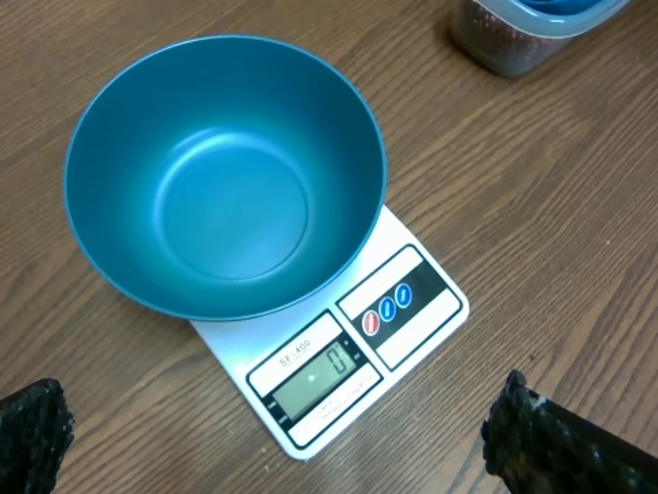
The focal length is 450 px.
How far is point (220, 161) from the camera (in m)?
0.303
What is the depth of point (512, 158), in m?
0.349
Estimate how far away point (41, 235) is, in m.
0.325
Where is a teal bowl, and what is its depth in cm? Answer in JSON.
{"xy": [225, 177], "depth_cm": 30.0}
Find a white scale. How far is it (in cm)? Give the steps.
Pixel: (314, 358)
Opposite edges: (244, 394), (430, 256)
Apparent span = sqrt((430 - 244)^2 + (394 - 256)^2) = 232 px
True span: about 15.0 cm
Distance from the camera = focal length * true span / apparent span = 450 * 15.0 / 232 = 29.1 cm
